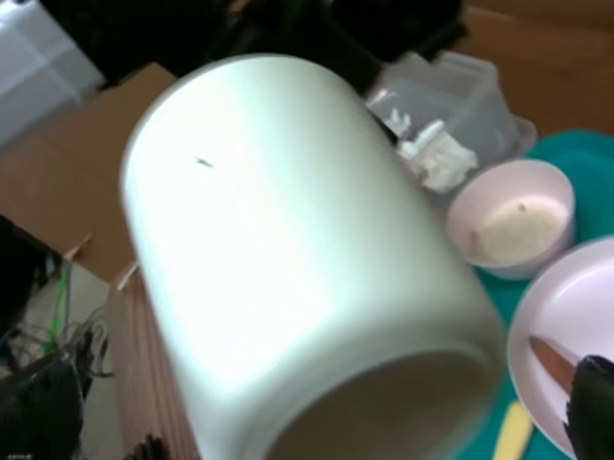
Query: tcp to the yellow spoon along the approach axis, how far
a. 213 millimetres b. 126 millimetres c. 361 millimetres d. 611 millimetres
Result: a
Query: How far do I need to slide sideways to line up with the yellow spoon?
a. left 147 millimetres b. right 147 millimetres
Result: b
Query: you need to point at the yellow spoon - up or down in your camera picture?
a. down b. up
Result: a
